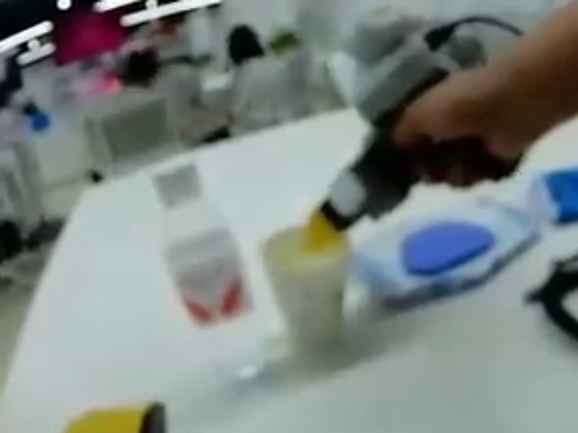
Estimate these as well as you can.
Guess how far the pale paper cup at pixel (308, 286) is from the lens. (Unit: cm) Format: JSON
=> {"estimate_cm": 32.0}
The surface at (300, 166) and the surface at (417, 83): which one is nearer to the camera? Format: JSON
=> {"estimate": "surface at (417, 83)"}
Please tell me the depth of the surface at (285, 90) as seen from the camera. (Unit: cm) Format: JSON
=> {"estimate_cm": 256.2}
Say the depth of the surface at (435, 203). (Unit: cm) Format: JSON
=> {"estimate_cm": 55.6}
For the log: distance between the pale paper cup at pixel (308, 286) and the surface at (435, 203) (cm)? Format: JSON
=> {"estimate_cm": 30.6}
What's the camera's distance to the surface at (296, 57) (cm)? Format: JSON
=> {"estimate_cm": 253.6}
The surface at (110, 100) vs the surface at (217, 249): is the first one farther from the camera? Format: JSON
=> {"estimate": true}
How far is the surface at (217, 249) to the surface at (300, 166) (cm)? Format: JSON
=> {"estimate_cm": 54.5}
